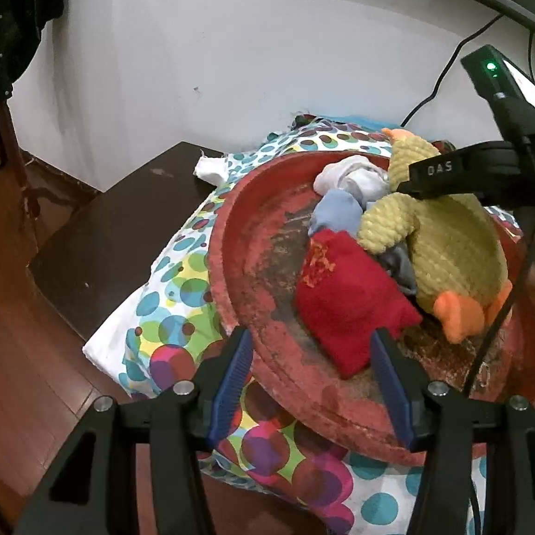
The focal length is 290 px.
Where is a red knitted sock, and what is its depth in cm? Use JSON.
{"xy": [347, 296], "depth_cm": 17.4}
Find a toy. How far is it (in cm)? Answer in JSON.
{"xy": [463, 284], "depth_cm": 17.8}
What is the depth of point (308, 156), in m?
0.30
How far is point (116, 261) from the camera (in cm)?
36.8
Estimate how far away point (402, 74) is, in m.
0.40
